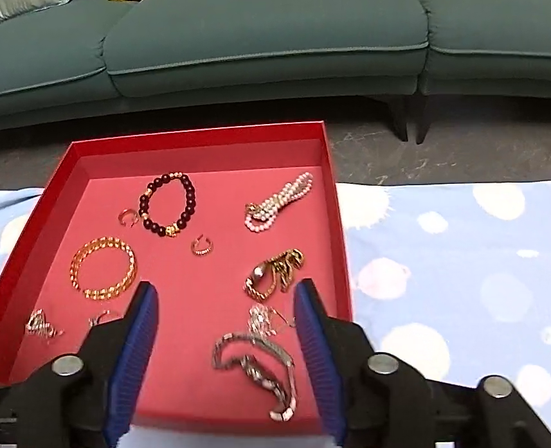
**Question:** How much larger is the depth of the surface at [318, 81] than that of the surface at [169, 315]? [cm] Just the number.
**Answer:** 53.5

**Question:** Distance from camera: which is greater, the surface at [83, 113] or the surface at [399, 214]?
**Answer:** surface at [83, 113]

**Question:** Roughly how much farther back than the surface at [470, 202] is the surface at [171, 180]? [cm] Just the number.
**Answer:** 4.8

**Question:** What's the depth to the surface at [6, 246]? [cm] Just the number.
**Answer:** 32.2

